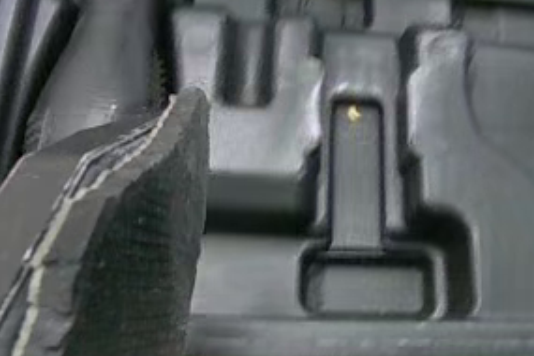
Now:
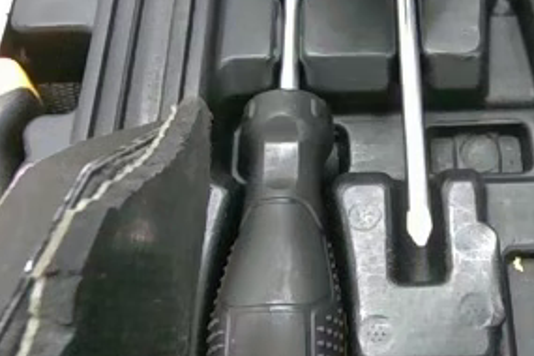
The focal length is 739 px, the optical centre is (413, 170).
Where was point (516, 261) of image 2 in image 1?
[348, 110]
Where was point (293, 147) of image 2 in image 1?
out of view
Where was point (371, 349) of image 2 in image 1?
hidden
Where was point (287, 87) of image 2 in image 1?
out of view
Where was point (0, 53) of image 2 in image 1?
out of view
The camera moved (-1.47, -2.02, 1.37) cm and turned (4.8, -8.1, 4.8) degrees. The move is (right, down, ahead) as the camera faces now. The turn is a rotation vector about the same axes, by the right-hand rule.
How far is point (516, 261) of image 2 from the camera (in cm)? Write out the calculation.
Match in image 1: (348, 110)
Lens distortion: small
With the camera's turn undone = (348, 110) rotated by (-4.8, 8.1, -4.8) degrees = (450, 173)
Shift in y = 173 - 261 = -88 px
Pixels from centre = 173 - 170 = 3 px
Depth = (focal length * move down - pixels from centre * move ahead) / shift = (739 * (-2.02) - 3 * 1.37) / (-88) = (-1492.78 - 4.11) / (-88) = -1496.89 / (-88) = 17.0 cm
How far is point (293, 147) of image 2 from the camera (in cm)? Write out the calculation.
Match in image 1: out of view, so can't triangulate
Depth: about 15.0 cm
